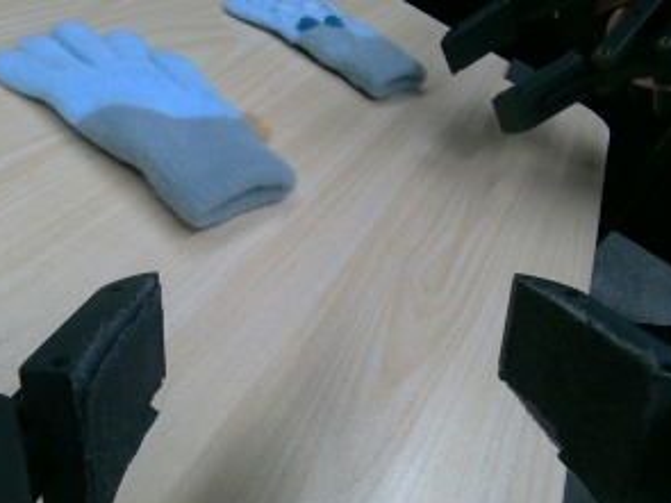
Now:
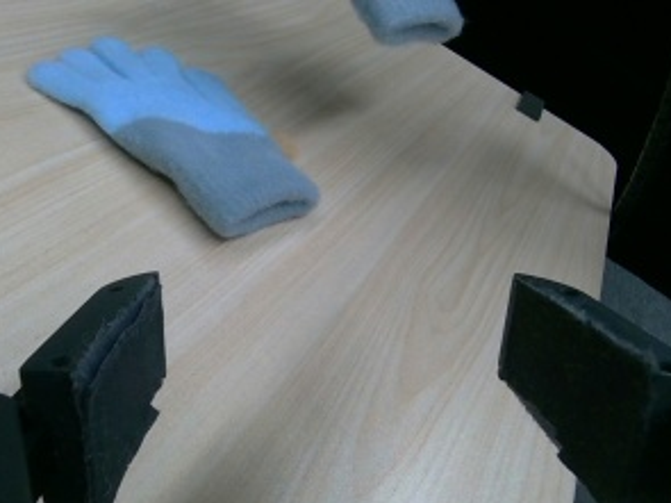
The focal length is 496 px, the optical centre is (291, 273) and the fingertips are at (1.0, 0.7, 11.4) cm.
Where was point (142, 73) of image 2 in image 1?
[107, 59]
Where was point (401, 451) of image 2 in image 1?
[385, 441]
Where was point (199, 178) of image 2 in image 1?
[167, 167]
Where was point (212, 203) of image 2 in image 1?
[182, 193]
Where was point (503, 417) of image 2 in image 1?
[491, 399]
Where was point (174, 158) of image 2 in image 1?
[140, 147]
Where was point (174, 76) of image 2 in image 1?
[141, 60]
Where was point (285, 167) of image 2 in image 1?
[259, 151]
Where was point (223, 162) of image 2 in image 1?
[193, 149]
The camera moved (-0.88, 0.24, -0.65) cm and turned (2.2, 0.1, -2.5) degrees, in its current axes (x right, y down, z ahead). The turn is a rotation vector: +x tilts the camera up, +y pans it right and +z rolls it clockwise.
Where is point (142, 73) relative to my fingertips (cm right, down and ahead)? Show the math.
Match in image 1: (107, 59)
Lens distortion: small
Without the rotation = (107, 59) rotated by (-2.2, -0.1, 2.5) degrees = (118, 73)
Disparity in x = 118 - 142 = -24 px
Pixels from centre = 118 - 291 = -173 px
Depth = (focal length * move right - pixels from centre * move ahead) / disparity = (496 * (-0.88) - (-173) * (-0.65)) / (-24) = (-436.48 - 112.45) / (-24) = -548.93 / (-24) = 22.9 cm
Right of the camera = (x - centre x) * depth / focal length = (142 - 291) * 22.9 / 496 = -6.9 cm
Down from the camera = (y - centre y) * depth / focal length = (73 - 273) * 22.9 / 496 = -9.2 cm
Offset = (right, down, depth) - fingertips = (-6.9, -9.2, 22.9) - (1.0, 0.7, 11.4) = (-7.9, -9.9, 11.5) cm
Is that point where the fingertips would close? no
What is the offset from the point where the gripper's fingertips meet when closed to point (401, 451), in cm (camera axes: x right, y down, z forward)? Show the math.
Match in image 1: (385, 441)
Lens distortion: small
Without the rotation = (385, 441) rotated by (-2.2, -0.1, 2.5) degrees = (377, 466)
Disparity in x = 377 - 401 = -24 px
Pixels from centre = 377 - 291 = 86 px
Depth = (focal length * move right - pixels from centre * move ahead) / disparity = (496 * (-0.88) - 86 * (-0.65)) / (-24) = (-436.48 - (-55.9)) / (-24) = -380.58 / (-24) = 15.9 cm
Right of the camera = (x - centre x) * depth / focal length = (401 - 291) * 15.9 / 496 = 3.5 cm
Down from the camera = (y - centre y) * depth / focal length = (451 - 273) * 15.9 / 496 = 5.7 cm
Offset = (right, down, depth) - fingertips = (3.5, 5.7, 15.9) - (1.0, 0.7, 11.4) = (2.5, 5.0, 4.5) cm
Is that point where the fingertips would close? no
